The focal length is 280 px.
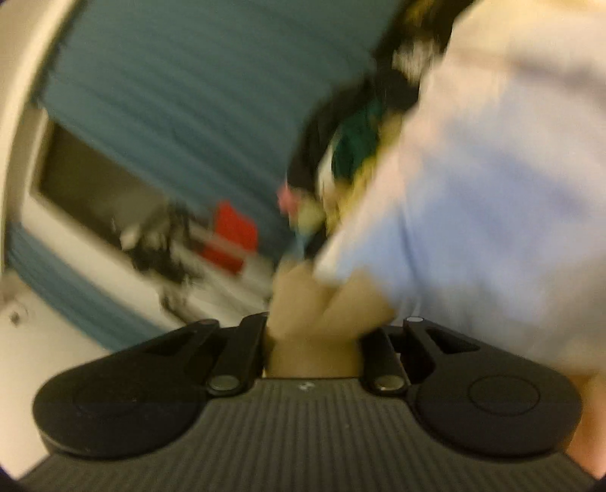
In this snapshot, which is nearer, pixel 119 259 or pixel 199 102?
pixel 199 102

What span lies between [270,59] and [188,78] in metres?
0.364

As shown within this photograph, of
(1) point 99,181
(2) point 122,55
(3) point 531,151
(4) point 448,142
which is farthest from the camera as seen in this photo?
(1) point 99,181

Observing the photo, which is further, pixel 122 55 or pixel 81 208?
pixel 81 208

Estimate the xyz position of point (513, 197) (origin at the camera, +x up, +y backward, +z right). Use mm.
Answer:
(25, -136, 122)

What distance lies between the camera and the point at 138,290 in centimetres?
160.3

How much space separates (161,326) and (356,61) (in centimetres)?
196.5

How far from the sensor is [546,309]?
0.095 m

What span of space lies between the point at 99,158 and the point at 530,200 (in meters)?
1.851

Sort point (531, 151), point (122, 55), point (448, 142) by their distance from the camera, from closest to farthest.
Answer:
point (531, 151) < point (448, 142) < point (122, 55)

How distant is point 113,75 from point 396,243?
144.6cm

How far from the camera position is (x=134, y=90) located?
3.214ft

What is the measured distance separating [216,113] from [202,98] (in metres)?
0.093

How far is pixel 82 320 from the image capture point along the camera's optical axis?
151.6 centimetres

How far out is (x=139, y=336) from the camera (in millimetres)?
1651

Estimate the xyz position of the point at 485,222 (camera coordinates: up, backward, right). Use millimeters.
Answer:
(10, -150, 109)

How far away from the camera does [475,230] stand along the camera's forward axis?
0.155 metres

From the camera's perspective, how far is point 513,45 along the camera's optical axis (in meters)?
0.150

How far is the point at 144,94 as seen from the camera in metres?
0.999

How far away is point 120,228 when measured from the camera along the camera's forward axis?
147.8cm

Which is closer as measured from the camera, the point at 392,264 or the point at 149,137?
the point at 392,264

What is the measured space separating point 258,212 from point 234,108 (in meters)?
0.487

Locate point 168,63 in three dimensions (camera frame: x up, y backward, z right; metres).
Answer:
(0.768, -0.948, -0.613)
